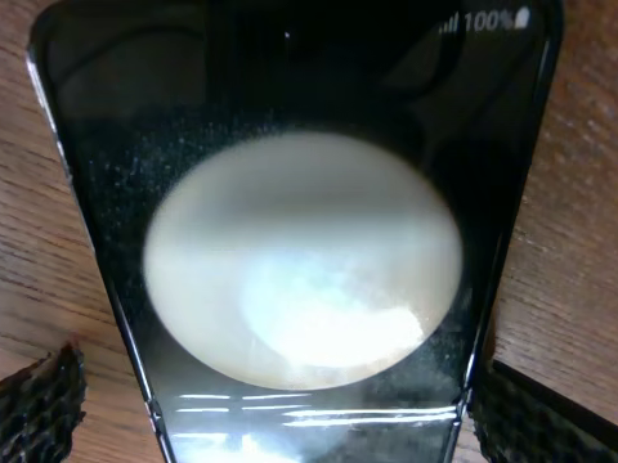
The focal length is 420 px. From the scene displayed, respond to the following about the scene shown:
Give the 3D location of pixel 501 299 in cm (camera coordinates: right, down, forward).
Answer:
(4.1, 1.5, 9.2)

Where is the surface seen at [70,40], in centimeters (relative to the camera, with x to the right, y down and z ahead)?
(-3.5, -2.8, 5.9)

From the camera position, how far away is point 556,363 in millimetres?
102

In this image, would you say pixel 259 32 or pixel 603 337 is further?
pixel 603 337

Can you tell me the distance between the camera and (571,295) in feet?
0.304

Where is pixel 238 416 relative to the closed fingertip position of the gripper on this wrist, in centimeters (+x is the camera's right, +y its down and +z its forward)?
(-1.0, 0.9, 0.1)

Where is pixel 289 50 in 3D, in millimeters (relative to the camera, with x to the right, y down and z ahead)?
(-3, -26, 61)

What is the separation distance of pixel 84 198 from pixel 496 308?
8.6 cm

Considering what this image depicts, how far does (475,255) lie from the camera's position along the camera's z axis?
8.0cm

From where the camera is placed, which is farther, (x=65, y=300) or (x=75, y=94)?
(x=65, y=300)

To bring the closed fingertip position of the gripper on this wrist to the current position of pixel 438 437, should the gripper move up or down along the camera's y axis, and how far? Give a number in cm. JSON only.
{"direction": "down", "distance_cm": 1.7}

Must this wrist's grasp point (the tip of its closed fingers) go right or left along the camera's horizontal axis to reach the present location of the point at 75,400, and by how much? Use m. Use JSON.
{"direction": "left", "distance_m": 0.046}

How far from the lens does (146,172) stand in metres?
0.068

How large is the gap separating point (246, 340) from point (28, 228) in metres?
0.047

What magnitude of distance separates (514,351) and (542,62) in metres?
0.065

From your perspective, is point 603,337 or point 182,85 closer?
point 182,85

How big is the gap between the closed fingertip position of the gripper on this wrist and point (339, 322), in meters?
0.025

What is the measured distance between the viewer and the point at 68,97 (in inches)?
2.45

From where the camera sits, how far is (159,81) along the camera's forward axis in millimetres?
62

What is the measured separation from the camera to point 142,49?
0.196 ft

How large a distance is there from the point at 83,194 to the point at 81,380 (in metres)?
0.048

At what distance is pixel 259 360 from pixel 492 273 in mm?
49

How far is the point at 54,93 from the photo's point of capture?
6.2 centimetres

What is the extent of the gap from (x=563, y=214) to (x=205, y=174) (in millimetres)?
68

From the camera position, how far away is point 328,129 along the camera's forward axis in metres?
0.066
